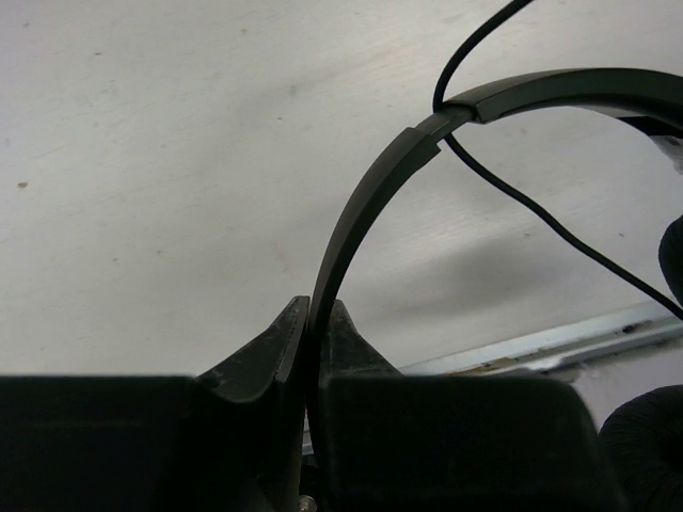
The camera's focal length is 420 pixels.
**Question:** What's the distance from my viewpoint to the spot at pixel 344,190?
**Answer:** 27.4 cm.

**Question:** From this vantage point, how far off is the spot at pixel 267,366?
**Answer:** 8.5 cm.

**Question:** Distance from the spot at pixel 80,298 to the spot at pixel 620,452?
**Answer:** 33.3 cm.

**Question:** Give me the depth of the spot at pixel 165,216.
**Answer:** 28.7 cm.

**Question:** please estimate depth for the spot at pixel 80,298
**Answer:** 30.8 cm.

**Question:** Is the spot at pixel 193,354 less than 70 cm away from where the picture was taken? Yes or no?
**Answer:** Yes.

